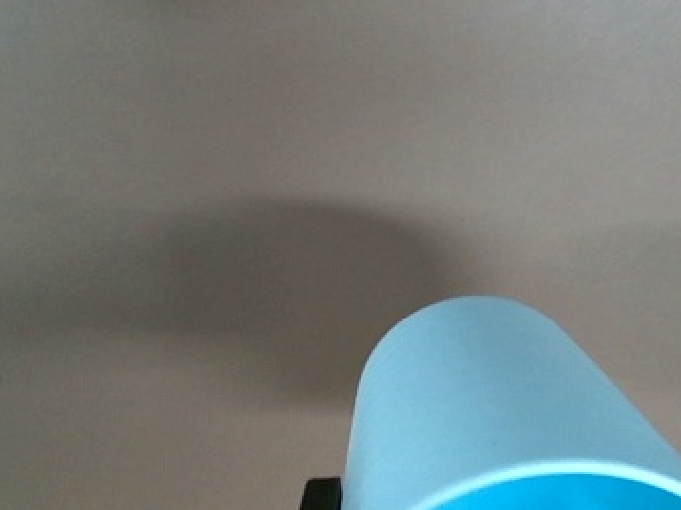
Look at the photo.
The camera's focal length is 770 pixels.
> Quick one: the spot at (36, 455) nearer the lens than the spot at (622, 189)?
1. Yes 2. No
2
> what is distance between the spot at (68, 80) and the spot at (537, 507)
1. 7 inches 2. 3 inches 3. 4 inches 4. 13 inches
1
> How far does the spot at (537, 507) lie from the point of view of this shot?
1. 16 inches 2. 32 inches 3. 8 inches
3
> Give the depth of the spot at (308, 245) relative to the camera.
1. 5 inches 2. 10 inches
2
